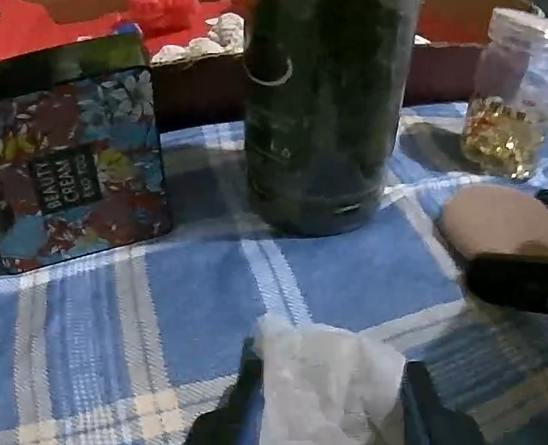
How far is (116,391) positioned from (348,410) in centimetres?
6.5

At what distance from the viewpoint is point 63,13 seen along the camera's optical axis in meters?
0.372

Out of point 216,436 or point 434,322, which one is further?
point 434,322

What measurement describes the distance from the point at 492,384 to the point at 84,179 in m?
0.143

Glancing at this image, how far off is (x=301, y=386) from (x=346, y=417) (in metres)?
0.014

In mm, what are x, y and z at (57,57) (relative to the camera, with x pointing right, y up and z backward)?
(-73, 55, -135)

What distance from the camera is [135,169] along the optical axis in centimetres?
14.8

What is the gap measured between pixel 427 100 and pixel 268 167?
0.145 meters

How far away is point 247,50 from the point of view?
0.472 feet

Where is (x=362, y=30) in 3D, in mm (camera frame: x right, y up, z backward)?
(24, 56, -124)

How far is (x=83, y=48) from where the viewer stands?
14.0 cm

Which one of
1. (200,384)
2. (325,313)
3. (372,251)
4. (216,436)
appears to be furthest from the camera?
(372,251)

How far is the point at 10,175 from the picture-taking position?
12.9 centimetres

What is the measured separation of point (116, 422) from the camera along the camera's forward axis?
0.112 meters

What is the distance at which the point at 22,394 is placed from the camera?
11.5cm

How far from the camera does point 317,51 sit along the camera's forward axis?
0.419 ft

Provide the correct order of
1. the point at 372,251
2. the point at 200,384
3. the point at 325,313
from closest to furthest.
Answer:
the point at 200,384, the point at 325,313, the point at 372,251

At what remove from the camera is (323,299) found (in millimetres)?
147

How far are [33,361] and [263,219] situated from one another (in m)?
0.097

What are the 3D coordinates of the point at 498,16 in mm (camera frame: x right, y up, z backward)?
(97, 95, -175)

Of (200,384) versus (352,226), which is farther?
(352,226)

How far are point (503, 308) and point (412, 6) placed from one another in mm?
105

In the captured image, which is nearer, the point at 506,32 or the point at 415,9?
the point at 415,9
